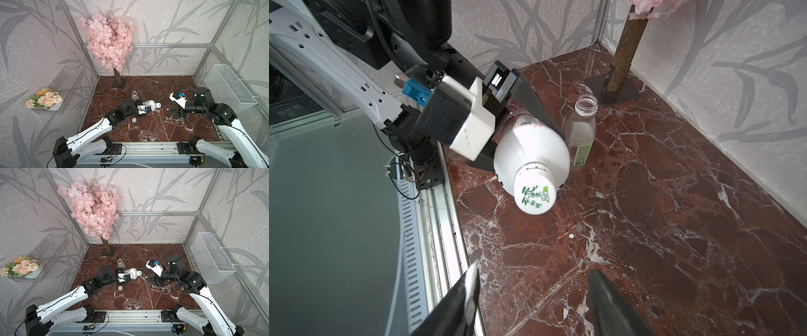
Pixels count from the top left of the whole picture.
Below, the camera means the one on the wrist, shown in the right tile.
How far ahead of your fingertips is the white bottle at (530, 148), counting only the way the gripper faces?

8.8 centimeters

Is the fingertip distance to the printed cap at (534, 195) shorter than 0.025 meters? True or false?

false

